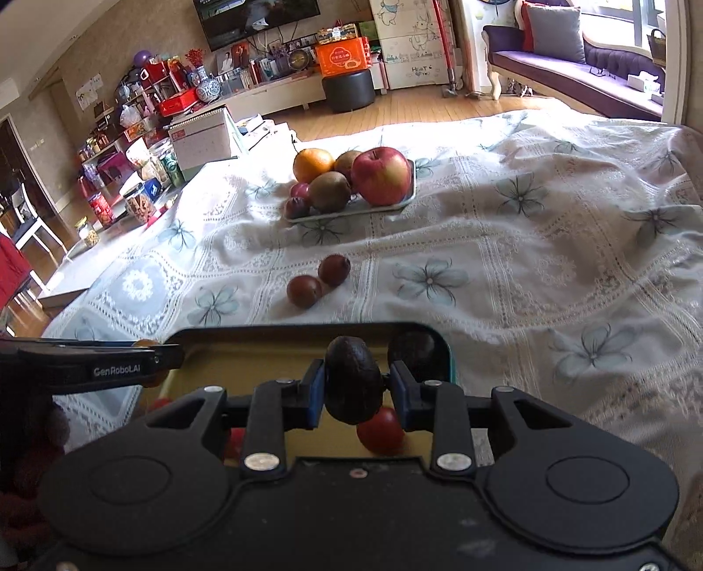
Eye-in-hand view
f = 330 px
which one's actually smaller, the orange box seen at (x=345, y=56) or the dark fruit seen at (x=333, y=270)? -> dark fruit
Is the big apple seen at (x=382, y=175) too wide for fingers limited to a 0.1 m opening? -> no
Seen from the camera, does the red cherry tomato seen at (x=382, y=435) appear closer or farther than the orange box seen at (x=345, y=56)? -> closer
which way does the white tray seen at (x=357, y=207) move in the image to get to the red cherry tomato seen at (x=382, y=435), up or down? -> down
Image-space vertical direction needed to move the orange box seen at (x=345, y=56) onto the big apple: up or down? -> down
